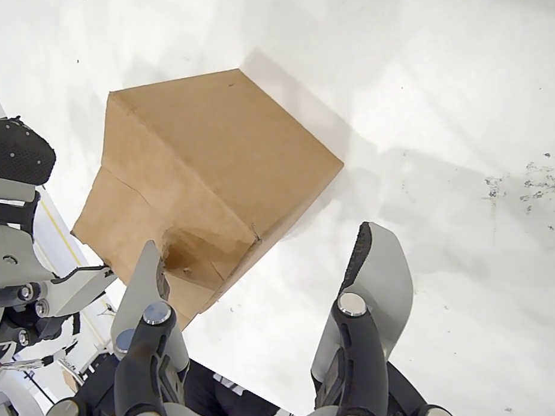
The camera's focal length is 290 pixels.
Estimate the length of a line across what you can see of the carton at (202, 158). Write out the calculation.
Actual span ≈ 12.3 cm
Edges: (107, 264), (263, 91)
Apparent span = √((263 − 107)² + (264 − 91)²) = 233 px
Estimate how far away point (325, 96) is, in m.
0.136
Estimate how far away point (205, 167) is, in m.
0.106
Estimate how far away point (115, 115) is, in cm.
10.8
